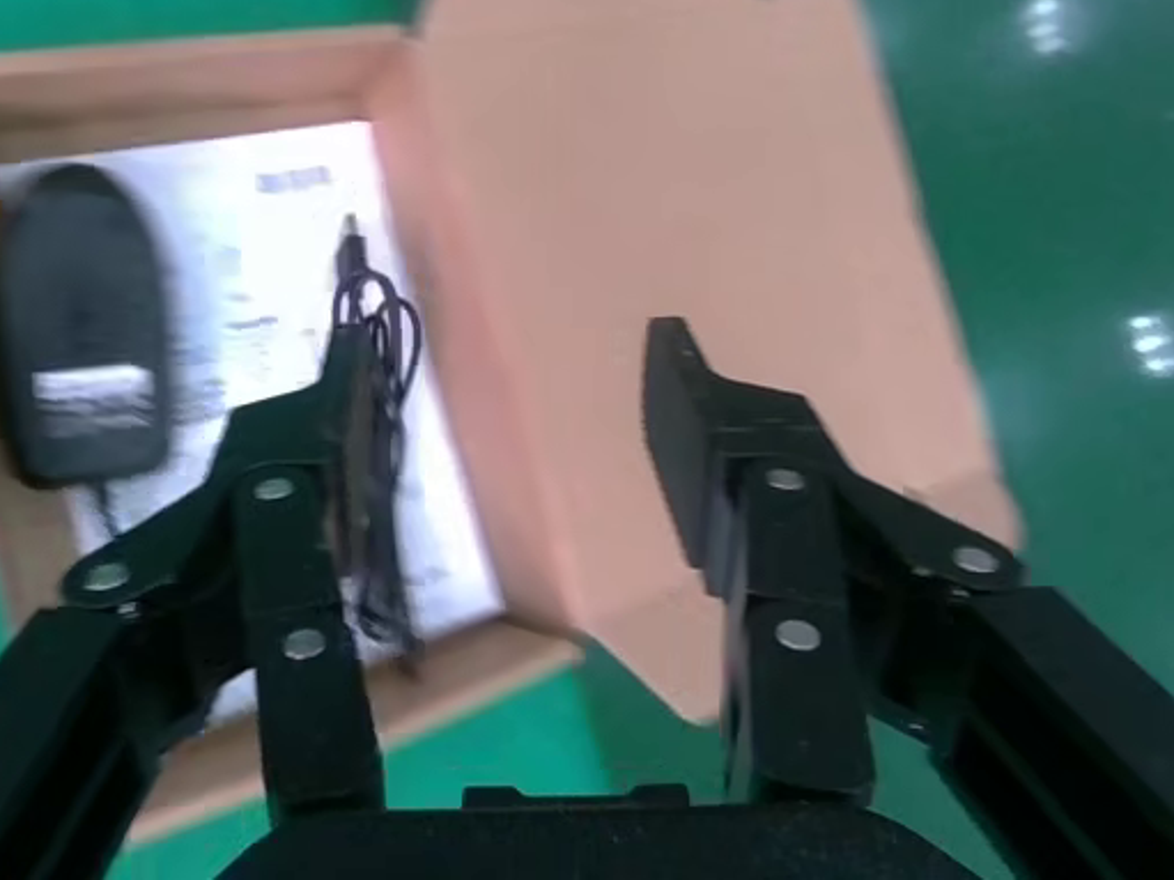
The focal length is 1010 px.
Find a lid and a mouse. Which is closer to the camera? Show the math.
Lid: at (665, 191), depth ≈ 42.5 cm
Mouse: at (79, 327), depth ≈ 31.6 cm
Comparison: 31.6 < 42.5
Answer: mouse
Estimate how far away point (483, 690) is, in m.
0.35
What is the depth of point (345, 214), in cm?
41.5
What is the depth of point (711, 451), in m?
0.12
